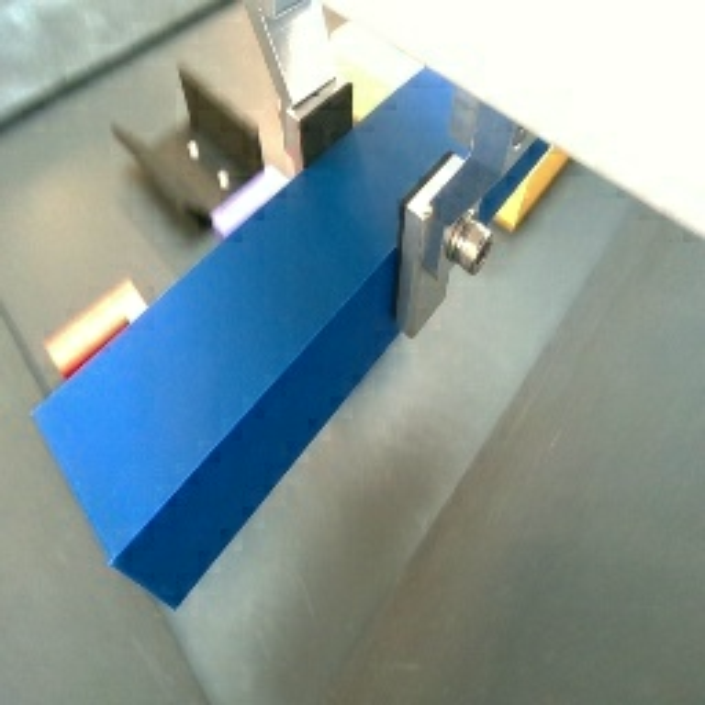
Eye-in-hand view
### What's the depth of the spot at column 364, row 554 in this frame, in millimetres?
about 270 millimetres

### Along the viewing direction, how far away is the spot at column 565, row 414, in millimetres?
about 259 millimetres

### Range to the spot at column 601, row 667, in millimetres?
about 156 millimetres

